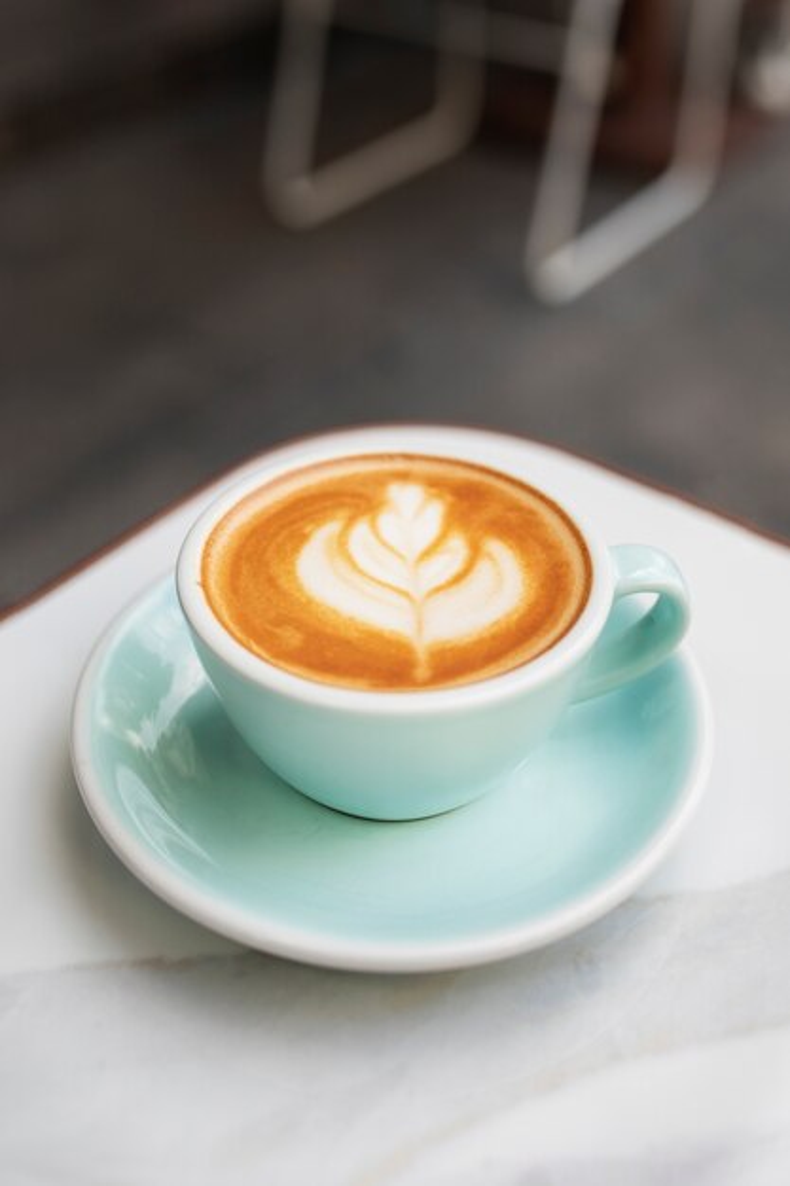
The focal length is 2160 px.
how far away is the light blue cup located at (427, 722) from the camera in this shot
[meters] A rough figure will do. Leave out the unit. 0.47
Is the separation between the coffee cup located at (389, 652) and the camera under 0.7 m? Yes
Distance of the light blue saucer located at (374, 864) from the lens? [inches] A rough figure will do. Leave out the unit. 19
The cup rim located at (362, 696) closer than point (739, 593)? Yes
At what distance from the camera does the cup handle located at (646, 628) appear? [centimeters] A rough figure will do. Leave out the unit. 52
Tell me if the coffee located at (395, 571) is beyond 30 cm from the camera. Yes
